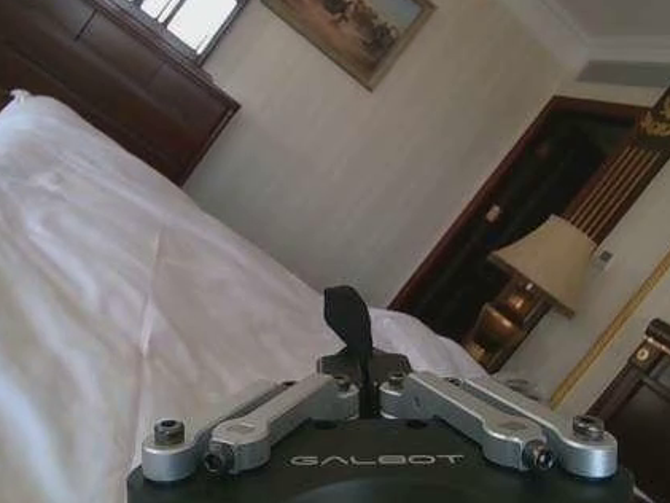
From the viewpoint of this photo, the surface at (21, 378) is 486 mm away.
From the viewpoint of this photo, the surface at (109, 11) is 2650 mm away.
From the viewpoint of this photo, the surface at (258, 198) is 3552 mm away.
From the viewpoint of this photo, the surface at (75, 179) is 1039 mm away.
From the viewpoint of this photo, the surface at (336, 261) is 3797 mm away.
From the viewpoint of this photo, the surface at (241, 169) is 3476 mm away.
